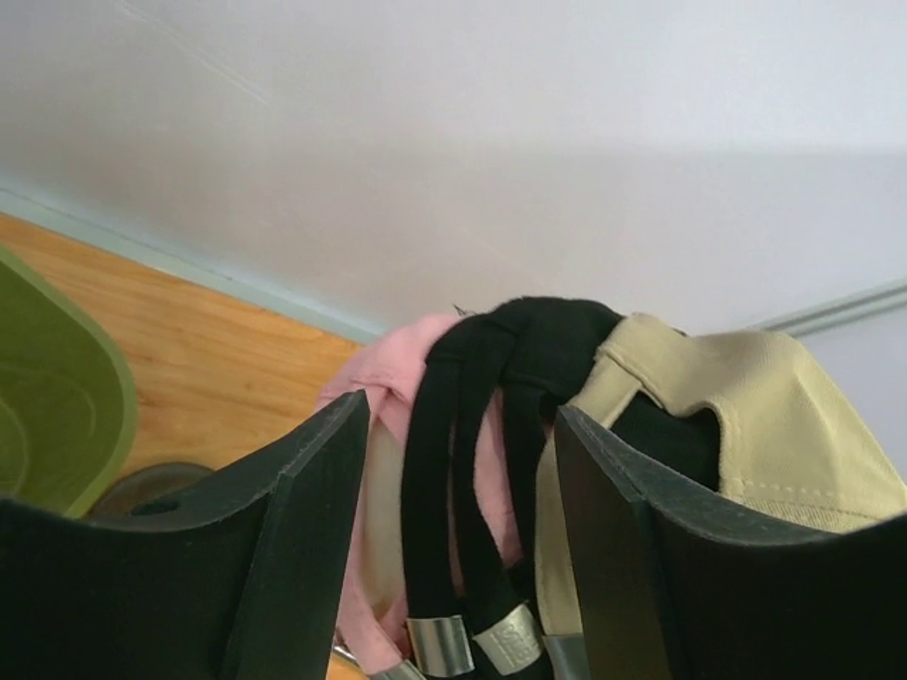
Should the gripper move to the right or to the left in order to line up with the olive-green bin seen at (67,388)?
Left
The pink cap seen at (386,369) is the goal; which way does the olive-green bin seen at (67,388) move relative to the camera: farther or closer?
Closer
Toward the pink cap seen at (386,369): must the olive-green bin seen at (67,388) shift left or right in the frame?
Right
